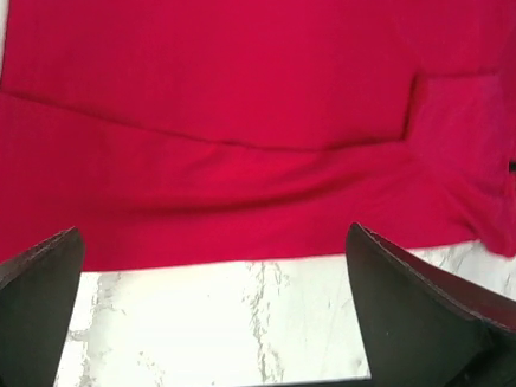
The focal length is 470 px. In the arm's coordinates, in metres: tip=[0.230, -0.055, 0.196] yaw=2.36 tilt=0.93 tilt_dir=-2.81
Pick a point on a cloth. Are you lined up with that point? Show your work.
Cloth: at (246, 75)
Spot straight below the gripper: (75, 189)
Gap right in the picture ≈ 0.135 m
Gap up in the picture ≈ 0.084 m
Picture right, in the arm's axes = (cos(yaw), sin(yaw)) = (cos(2.36), sin(2.36)) = (-0.710, 0.704)
Picture up, in the arm's axes = (-sin(yaw), cos(yaw)) = (-0.704, -0.710)
Move = gap right * picture right + gap up * picture up = 0.135 * (-0.710, 0.704) + 0.084 * (-0.704, -0.710) = (-0.155, 0.035) m
New position = tip + move = (0.230, -0.055) + (-0.155, 0.035) = (0.075, -0.020) m
Distance to move = sqrt((-0.155)^2 + 0.035^2) = 0.159 m
Lined up (within 0.02 m)? 0.159 >= 0.02, so no
